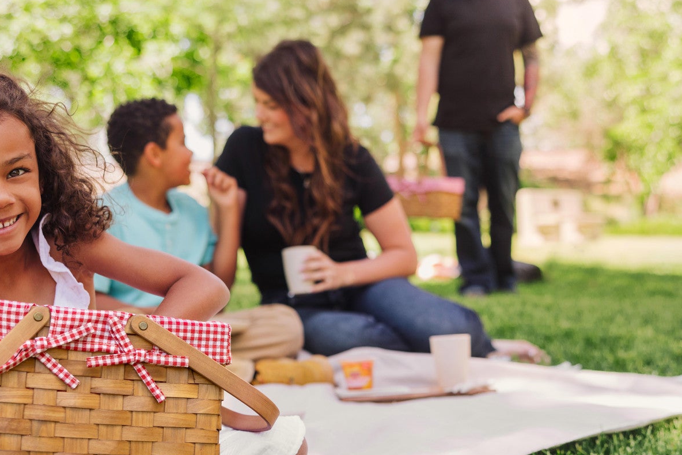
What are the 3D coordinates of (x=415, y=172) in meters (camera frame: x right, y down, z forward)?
(2.21, -1.64, 25.06)

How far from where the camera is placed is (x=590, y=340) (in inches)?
163

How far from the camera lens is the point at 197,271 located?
180 centimetres

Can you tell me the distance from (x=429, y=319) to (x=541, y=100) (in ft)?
98.9

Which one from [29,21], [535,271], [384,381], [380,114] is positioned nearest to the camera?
[384,381]

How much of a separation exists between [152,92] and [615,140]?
2354cm

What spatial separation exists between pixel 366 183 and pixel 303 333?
693 millimetres

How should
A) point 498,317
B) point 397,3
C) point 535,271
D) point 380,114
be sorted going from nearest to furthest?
point 498,317 < point 535,271 < point 397,3 < point 380,114

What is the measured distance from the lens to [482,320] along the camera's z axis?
15.5 ft

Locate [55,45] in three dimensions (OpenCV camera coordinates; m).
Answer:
(-3.30, -2.09, 9.43)

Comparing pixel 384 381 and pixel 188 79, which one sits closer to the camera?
pixel 384 381

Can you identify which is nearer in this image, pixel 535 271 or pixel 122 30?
pixel 535 271

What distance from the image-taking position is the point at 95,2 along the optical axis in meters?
9.64

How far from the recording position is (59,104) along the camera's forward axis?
1.89 meters

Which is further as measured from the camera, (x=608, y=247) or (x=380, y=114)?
(x=380, y=114)

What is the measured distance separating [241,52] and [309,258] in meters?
19.2

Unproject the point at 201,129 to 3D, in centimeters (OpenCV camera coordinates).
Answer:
(-405, -282, 2380)

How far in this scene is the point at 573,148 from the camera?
35741mm

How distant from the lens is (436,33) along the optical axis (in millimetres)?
5943

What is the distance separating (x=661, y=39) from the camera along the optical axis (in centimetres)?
2684

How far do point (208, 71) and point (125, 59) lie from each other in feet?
37.2

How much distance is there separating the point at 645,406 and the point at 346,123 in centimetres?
159

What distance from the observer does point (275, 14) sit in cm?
2117
